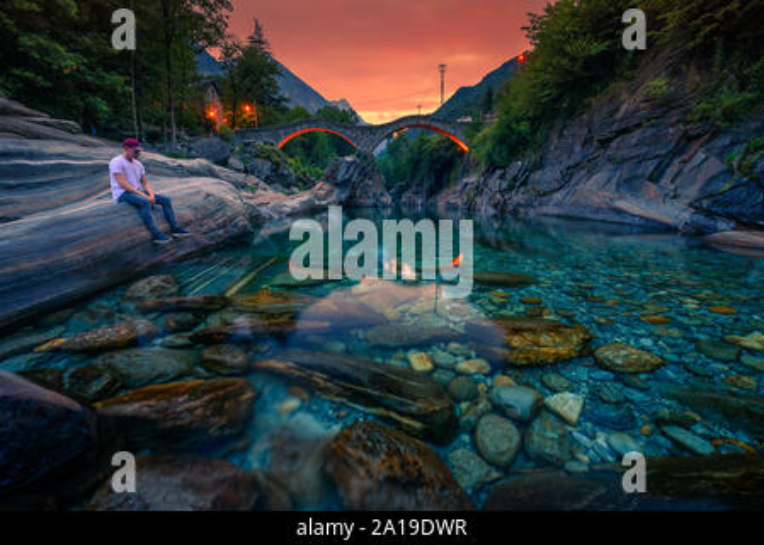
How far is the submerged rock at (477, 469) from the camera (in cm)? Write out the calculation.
Edge pixels: (449, 453), (488, 483)
Actual span ≈ 29.3 cm
Span in the image = √((488 − 449)² + (483 − 453)²) = 49 px
Focal length ≈ 280 px
Depth = focal length × actual span ÷ span in the image = 280 × 29.3 ÷ 49 = 167.4 cm
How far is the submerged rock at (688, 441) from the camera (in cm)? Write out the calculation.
Edge pixels: (662, 426), (711, 454)
Actual span ≈ 35.6 cm
Span in the image = √((711 − 662)² + (454 − 426)²) = 56 px
Depth = focal length × actual span ÷ span in the image = 280 × 35.6 ÷ 56 = 178.0 cm
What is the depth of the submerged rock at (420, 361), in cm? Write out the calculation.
Edge pixels: (408, 361), (432, 361)
Actual span ≈ 23.3 cm
Span in the image = 432 − 408 = 24 px
Depth = focal length × actual span ÷ span in the image = 280 × 23.3 ÷ 24 = 271.8 cm
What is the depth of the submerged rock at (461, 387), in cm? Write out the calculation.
Edge pixels: (446, 388), (478, 388)
Actual span ≈ 26.4 cm
Span in the image = 478 − 446 = 32 px
Depth = focal length × actual span ÷ span in the image = 280 × 26.4 ÷ 32 = 231.0 cm
